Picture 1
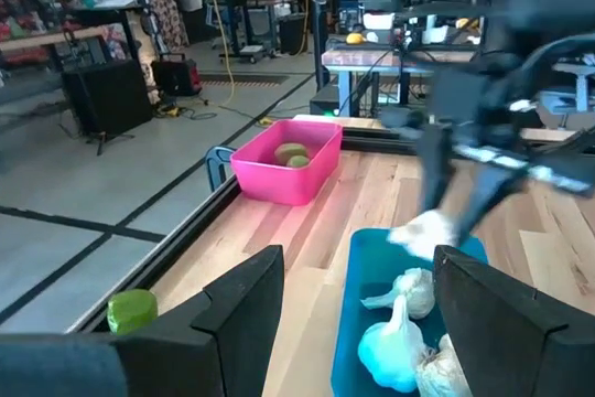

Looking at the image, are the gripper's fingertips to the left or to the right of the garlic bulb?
Left
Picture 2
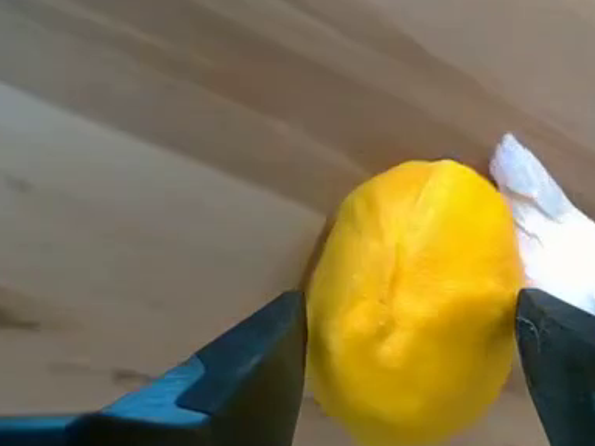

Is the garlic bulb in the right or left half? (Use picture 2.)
Right
